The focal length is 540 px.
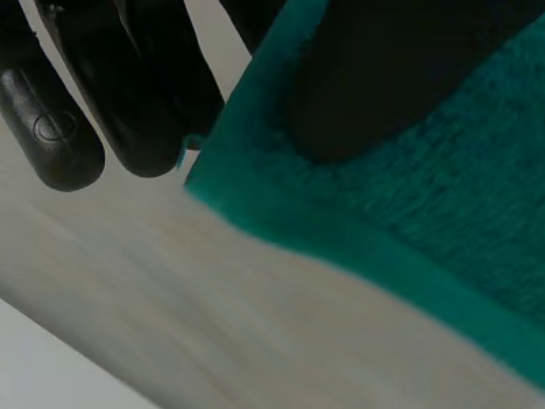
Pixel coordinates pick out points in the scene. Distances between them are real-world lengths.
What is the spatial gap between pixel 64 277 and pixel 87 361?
0.10 m

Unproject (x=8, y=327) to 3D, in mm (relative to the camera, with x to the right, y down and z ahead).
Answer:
(-296, 139, 576)

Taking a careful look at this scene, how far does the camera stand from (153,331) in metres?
0.58

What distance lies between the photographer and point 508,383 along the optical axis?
574 millimetres

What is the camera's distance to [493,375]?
574mm

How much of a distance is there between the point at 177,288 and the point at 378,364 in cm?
22.3

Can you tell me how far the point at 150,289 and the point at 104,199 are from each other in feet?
0.36

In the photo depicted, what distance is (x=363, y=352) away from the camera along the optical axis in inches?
22.60

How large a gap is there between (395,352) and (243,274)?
0.574 feet

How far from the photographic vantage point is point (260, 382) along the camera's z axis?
57.8cm

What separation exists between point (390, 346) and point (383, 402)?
5.9 centimetres

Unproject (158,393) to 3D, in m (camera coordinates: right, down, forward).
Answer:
(-0.125, 0.206, 0.581)

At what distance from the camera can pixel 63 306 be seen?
0.58 metres

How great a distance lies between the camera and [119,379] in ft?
1.90

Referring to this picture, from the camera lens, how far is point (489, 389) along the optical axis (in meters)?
0.57

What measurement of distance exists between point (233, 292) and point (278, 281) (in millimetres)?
49

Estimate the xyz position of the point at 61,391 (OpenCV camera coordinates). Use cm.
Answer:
(-23.2, 20.8, 57.5)

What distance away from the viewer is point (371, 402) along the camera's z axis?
57.7 centimetres
